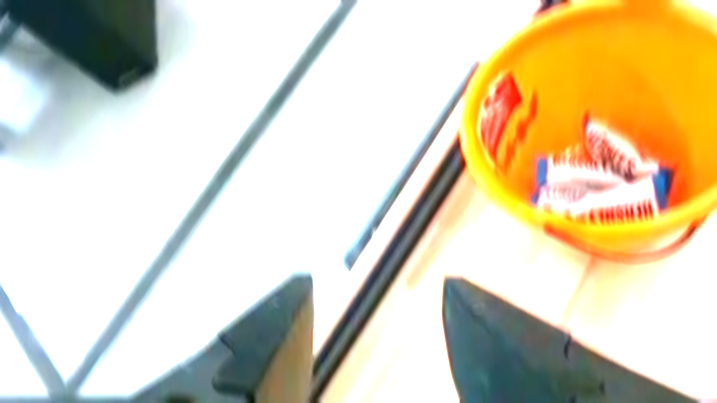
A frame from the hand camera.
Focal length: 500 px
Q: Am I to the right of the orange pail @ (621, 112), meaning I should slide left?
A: no
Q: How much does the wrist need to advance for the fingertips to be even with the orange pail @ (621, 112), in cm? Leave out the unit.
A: 29.0
